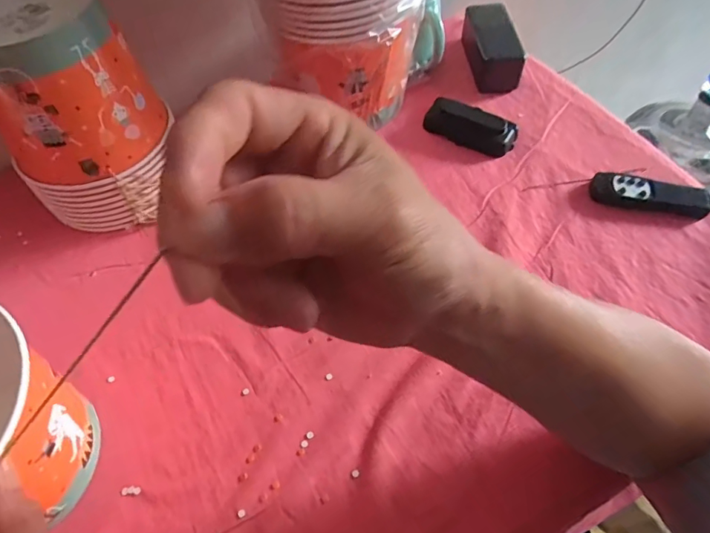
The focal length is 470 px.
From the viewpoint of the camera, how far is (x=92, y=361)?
16.51 inches

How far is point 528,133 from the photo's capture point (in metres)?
0.559

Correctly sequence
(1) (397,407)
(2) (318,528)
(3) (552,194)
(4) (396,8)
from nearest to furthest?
(2) (318,528) < (1) (397,407) < (4) (396,8) < (3) (552,194)

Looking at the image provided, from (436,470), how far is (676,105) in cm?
114.5

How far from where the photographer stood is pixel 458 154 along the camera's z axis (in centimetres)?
54.2

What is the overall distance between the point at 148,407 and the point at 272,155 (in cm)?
31.8

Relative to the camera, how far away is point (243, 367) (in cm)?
41.5

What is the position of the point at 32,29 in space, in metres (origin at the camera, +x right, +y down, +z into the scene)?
(-0.265, -0.195, 0.378)

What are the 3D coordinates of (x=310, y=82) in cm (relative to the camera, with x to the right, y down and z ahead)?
(-5.0, -20.3, 51.1)

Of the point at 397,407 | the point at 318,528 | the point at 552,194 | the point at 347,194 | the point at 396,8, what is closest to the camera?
the point at 347,194

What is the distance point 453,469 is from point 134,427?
0.858 feet

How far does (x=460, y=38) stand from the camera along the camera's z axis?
2.153 feet

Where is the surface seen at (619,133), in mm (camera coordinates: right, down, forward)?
(317, -159, 562)

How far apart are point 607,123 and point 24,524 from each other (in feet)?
2.164

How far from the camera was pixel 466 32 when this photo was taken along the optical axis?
2.132 feet

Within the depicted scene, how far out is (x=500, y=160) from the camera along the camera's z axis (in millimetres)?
539

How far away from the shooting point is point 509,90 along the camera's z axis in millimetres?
612

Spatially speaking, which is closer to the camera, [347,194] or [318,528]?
[347,194]

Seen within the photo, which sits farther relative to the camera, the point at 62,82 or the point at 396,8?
the point at 396,8

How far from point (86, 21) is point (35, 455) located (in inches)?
13.60

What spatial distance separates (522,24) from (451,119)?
503mm

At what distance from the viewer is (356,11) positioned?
1.413ft

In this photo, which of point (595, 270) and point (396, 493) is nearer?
point (396, 493)
